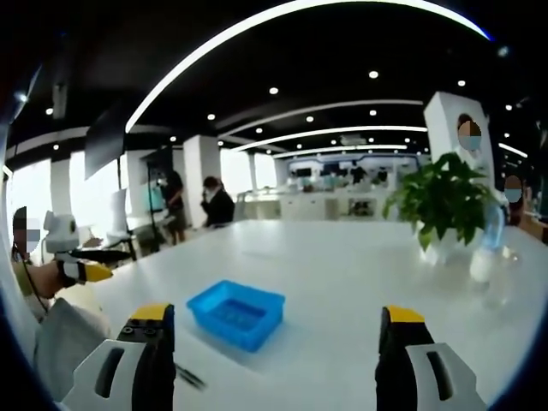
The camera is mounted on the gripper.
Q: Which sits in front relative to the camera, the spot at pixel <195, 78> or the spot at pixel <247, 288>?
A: The spot at pixel <247, 288>
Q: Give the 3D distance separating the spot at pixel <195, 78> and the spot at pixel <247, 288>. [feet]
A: 9.4 ft
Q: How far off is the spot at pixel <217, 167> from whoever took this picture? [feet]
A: 13.3 ft
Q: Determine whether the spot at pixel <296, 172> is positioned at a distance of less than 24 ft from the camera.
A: Yes
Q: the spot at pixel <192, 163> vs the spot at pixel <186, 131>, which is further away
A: The spot at pixel <192, 163>
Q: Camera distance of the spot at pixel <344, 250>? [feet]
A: 2.1 ft
